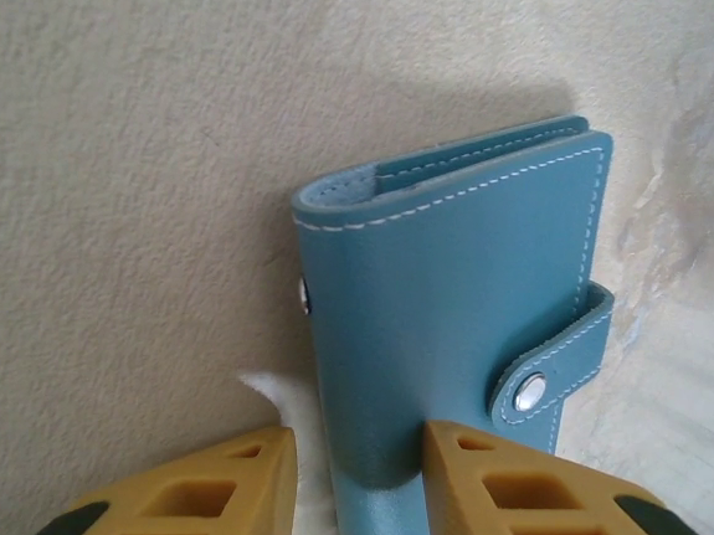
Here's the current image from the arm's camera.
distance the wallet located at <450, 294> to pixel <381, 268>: 1.8 cm
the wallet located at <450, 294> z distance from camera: 8.2 cm
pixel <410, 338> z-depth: 8.0 cm
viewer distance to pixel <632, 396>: 21.1 cm
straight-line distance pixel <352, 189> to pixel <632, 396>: 19.4 cm
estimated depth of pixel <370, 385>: 7.8 cm
